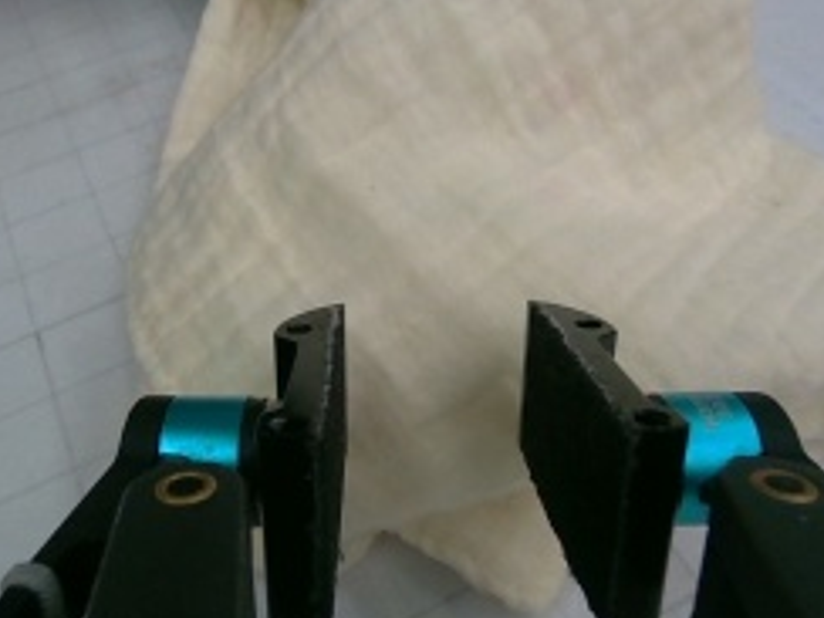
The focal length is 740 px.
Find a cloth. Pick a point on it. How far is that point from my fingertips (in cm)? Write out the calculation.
Where the fingertips would meet: at (418, 383), depth ~ 11.2 cm
Cloth: at (592, 153), depth ~ 17.0 cm
Forward = object depth - fingertip depth = 17.0 - 11.2 = 5.8 cm
Right of the fingertips ~ 4.5 cm
Down from the fingertips ~ -5.0 cm
Distance = sqrt(forward**2 + right**2 + down**2) = sqrt(5.8**2 + 4.5**2 + (-5.0)**2) = 8.9 cm
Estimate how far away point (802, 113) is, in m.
0.19
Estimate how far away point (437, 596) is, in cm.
12.9
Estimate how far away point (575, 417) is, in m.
0.08
